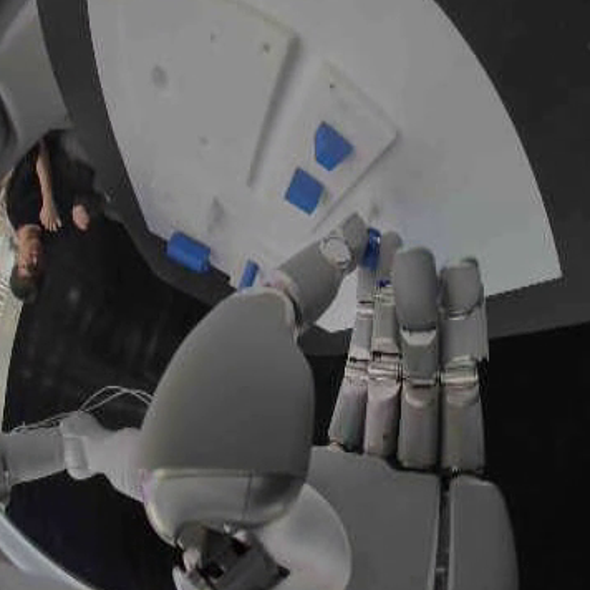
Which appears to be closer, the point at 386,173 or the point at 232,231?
the point at 386,173

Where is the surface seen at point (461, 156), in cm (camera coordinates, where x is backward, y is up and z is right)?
(-9.6, 6.4, 8.9)

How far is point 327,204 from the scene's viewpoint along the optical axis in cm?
15.8

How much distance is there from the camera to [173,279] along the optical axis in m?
0.584

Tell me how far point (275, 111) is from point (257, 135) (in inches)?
0.71

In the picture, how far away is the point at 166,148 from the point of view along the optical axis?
166 millimetres

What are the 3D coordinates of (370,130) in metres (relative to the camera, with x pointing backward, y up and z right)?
(-0.103, 0.070, 0.037)

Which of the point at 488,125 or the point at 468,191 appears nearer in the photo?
the point at 488,125

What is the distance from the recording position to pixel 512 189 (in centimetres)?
9.0

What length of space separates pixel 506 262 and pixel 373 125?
13.8 centimetres

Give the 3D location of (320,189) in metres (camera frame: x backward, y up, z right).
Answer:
(-0.144, 0.056, 0.016)

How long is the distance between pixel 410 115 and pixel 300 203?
0.251 ft

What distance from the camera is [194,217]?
25.4cm

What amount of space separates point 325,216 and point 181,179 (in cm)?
14.2

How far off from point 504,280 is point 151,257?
0.630 m

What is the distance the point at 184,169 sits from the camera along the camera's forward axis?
0.604ft

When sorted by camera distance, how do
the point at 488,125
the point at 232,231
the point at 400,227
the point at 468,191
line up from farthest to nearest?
the point at 232,231, the point at 400,227, the point at 468,191, the point at 488,125

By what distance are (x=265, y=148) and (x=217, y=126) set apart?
35 mm

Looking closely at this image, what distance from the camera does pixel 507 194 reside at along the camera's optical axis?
94 mm

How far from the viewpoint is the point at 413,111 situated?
0.301 feet

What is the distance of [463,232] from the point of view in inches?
5.21

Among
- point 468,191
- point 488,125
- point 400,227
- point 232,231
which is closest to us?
point 488,125

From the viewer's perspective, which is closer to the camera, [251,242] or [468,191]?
[468,191]
